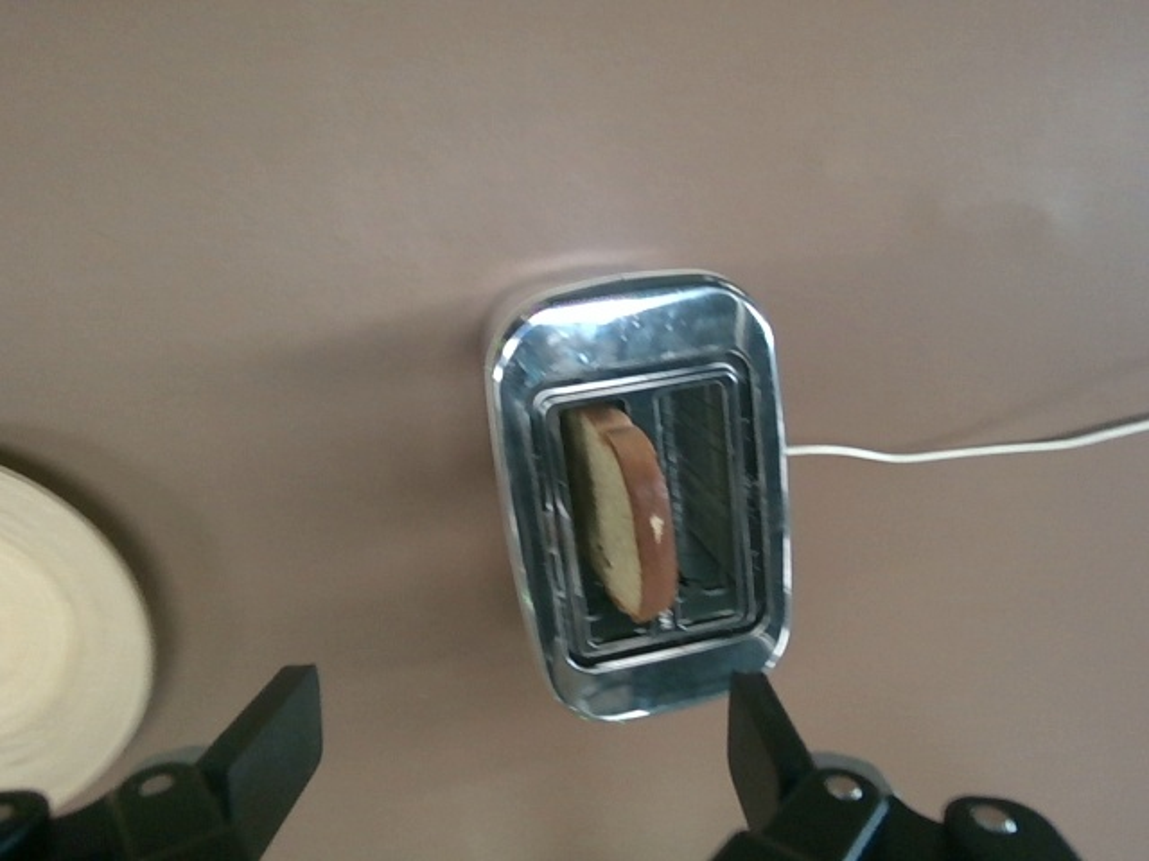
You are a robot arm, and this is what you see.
<question>How much is the width of the toaster? Tell me briefly.</question>
<answer>Probably around 15.7cm.</answer>
<question>What's the end-to-end length of the toaster? Tell me briefly.</question>
<answer>Around 24.9cm long.</answer>
